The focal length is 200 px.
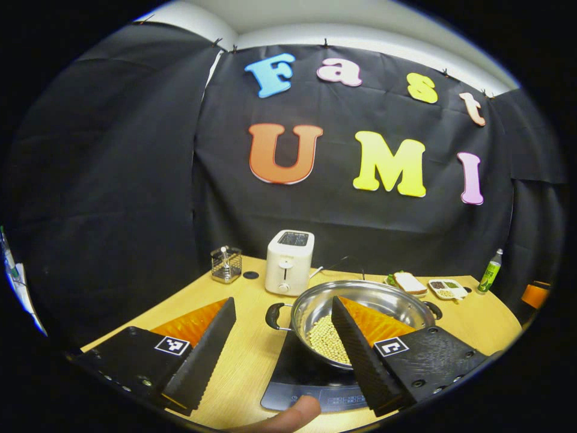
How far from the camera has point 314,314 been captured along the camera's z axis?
1.096 ft

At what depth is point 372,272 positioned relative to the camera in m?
0.759

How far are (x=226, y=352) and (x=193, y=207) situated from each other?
2.337 feet

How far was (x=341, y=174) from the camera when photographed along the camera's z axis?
2.433 feet

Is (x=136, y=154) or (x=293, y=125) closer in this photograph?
(x=136, y=154)

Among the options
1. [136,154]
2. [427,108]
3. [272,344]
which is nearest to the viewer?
[272,344]

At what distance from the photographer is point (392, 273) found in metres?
0.742

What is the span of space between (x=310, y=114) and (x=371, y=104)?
0.979 feet

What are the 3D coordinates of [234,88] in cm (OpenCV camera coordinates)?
(-26.5, -72.1, 72.0)

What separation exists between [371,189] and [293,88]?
2.103 ft

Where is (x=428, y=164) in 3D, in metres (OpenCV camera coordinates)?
(0.624, -0.268, 0.664)

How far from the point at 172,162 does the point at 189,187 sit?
153 mm

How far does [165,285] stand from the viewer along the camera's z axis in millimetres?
642

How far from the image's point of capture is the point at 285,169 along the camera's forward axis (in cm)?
75.6

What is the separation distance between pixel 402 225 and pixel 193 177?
0.955 m

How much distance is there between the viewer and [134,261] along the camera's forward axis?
527 millimetres

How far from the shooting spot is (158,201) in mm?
621

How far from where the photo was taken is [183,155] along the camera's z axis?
2.286 ft

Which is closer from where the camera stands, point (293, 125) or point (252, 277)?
point (252, 277)

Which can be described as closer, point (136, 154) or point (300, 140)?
point (136, 154)

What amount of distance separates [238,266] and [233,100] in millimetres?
829

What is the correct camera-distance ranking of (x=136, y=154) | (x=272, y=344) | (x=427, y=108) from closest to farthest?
(x=272, y=344) → (x=136, y=154) → (x=427, y=108)

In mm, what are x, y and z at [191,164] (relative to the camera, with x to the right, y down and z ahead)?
(-432, -264, 750)
